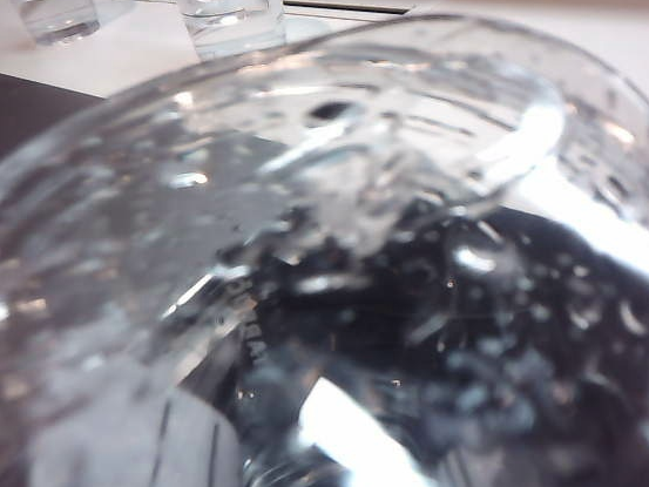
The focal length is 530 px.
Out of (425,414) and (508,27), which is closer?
(425,414)

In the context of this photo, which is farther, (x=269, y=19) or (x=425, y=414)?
(x=269, y=19)

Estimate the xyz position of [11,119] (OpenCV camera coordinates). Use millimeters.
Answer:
(-194, -77, 334)

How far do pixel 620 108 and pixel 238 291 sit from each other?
0.695 ft

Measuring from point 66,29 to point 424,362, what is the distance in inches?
19.63

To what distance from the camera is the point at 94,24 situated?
52.8 cm

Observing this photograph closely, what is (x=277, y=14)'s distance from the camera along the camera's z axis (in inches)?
14.80

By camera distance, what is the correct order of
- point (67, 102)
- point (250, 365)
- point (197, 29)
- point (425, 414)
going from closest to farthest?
point (425, 414) → point (250, 365) → point (67, 102) → point (197, 29)

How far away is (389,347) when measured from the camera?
0.173 meters

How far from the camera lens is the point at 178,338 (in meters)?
0.190

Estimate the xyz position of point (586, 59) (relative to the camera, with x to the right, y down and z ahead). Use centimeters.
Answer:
(15.5, -10.9, 32.0)

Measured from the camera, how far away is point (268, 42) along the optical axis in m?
0.376

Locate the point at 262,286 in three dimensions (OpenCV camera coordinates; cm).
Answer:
(-2.4, 1.7, 20.4)

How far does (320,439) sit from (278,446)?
1.2 cm

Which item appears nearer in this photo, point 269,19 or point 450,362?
point 450,362

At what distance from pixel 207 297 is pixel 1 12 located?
0.661m

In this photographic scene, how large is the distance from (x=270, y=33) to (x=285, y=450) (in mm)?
304

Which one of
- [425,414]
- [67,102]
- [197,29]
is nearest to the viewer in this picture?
[425,414]

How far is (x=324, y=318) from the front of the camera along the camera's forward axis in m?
0.188

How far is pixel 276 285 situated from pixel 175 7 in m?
0.456

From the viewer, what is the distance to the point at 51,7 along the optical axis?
0.495 meters

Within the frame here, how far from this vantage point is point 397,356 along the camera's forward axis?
17.1cm

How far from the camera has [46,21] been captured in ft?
1.643
